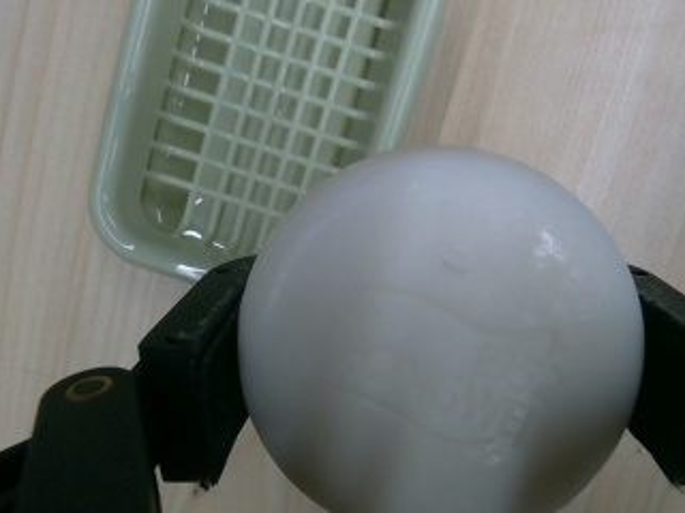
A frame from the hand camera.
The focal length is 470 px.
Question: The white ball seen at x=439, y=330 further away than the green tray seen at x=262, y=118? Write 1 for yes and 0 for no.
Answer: 0

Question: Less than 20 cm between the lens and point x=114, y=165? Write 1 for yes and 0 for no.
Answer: 1

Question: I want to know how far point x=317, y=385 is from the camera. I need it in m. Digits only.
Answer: 0.069

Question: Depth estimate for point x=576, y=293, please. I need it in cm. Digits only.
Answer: 6.4

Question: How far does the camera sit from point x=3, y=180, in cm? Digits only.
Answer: 18.3

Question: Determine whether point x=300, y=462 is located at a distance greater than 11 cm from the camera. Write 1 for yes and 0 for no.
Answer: 0

